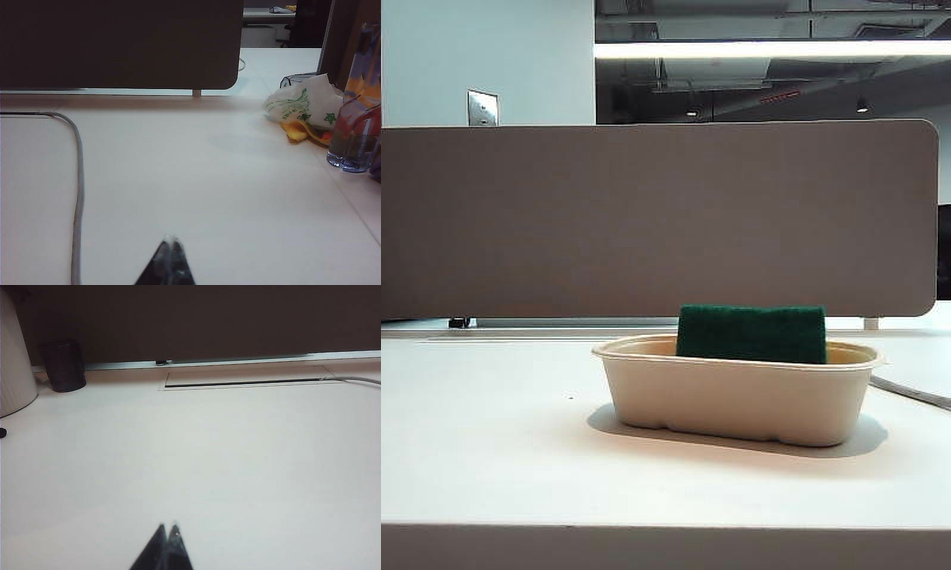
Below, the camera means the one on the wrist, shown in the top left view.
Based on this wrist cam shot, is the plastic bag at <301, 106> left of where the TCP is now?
No

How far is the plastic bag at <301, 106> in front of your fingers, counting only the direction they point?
35 centimeters

